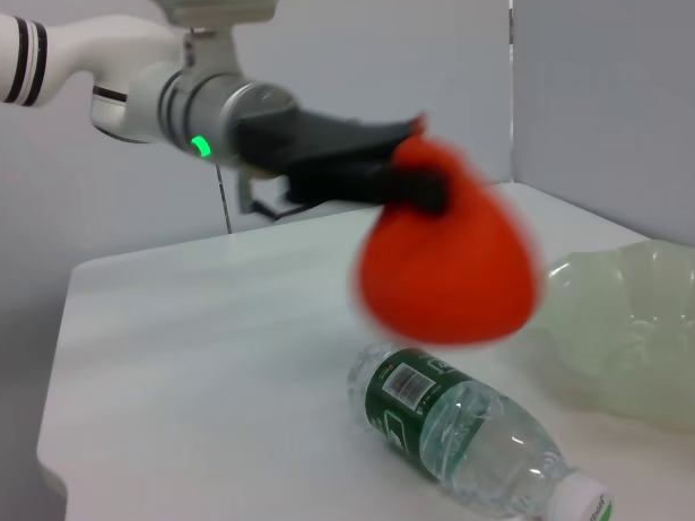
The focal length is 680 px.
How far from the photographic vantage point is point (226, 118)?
41.1 cm

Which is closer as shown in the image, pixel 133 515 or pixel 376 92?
pixel 133 515

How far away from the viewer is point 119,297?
0.72 meters

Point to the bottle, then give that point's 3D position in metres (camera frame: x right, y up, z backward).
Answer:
(465, 424), at (0.064, -0.090, -0.375)

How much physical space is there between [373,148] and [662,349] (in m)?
0.30

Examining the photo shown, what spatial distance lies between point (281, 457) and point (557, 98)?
586mm

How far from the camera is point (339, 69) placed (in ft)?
2.77

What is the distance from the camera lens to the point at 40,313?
0.84m

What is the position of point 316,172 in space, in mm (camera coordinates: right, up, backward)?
(-17, 49, -377)

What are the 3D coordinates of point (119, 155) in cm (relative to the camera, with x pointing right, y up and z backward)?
(-26.7, 12.3, -80.9)

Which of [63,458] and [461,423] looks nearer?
[461,423]

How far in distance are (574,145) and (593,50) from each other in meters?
0.12

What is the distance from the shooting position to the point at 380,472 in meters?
0.42

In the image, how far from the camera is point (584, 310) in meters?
0.55

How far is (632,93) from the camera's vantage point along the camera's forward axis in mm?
716

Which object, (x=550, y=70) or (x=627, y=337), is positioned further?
(x=550, y=70)

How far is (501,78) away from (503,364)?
1.656 ft

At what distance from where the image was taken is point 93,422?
50.8 cm
